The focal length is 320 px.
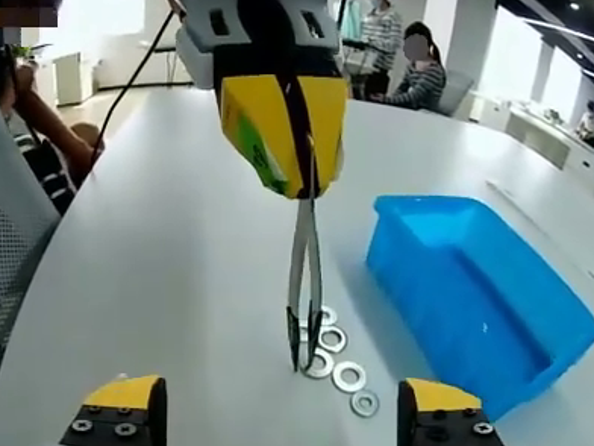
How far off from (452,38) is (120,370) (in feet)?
14.609

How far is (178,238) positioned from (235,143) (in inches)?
5.57

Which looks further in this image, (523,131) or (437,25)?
(437,25)

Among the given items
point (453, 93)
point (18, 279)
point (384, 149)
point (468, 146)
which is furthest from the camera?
point (453, 93)

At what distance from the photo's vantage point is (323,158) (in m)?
0.107

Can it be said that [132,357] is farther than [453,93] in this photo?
No

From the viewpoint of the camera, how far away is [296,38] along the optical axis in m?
0.127

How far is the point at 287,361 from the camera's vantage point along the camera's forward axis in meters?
0.163

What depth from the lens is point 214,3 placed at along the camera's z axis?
12.6 cm

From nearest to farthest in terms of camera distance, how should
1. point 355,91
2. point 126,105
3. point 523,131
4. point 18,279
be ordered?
point 18,279 < point 355,91 < point 523,131 < point 126,105

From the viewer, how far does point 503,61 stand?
12.431 ft

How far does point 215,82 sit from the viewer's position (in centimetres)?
11.4

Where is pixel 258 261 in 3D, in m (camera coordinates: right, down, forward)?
(-0.028, 0.028, 0.228)

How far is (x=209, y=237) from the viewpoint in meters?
0.243

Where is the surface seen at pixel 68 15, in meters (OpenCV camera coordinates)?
(-2.943, -2.793, 2.740)

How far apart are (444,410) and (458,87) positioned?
2388 mm

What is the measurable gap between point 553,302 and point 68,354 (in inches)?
12.79

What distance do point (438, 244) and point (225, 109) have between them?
0.226 m

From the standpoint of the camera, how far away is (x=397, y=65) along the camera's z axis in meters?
2.232

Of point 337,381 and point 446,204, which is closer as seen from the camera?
point 337,381

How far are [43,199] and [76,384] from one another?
7.10 inches

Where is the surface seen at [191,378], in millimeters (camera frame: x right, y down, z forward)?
(-54, 79, 144)

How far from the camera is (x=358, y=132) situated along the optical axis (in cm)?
53.6
